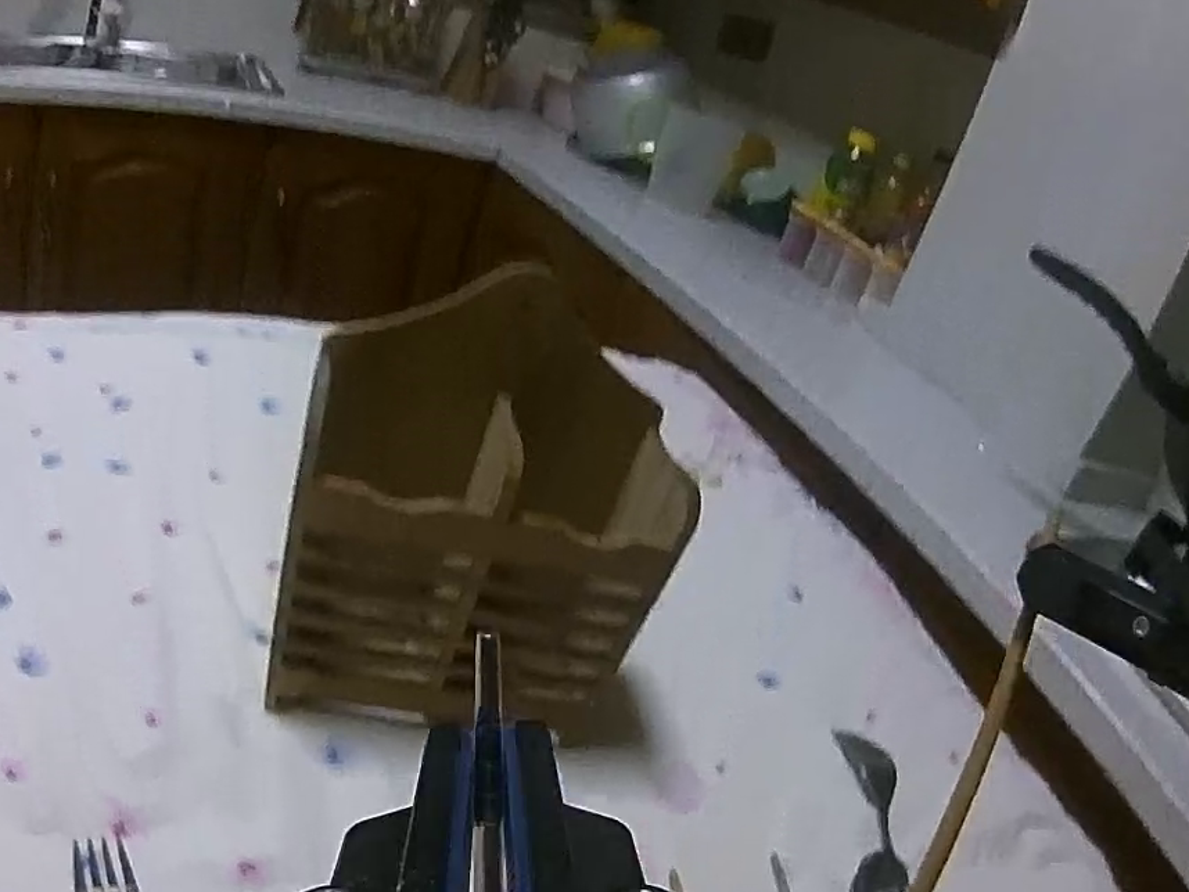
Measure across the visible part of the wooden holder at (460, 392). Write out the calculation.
Actual size ≈ 14.5 cm
Opposite edges: (298, 472), (695, 524)
Size in the image = √((695 - 298)² + (524 - 472)²) = 400 px
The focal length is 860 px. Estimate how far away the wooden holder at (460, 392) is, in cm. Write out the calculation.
Depth = focal length · actual size / size in the image = 860 · 14.5 / 400 = 31.2 cm
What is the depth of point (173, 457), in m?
0.463
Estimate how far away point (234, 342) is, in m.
0.568
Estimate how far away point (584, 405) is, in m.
0.347
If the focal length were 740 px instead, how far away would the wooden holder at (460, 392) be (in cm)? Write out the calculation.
Depth = focal length · actual size / size in the image = 740 · 14.5 / 400 = 26.8 cm
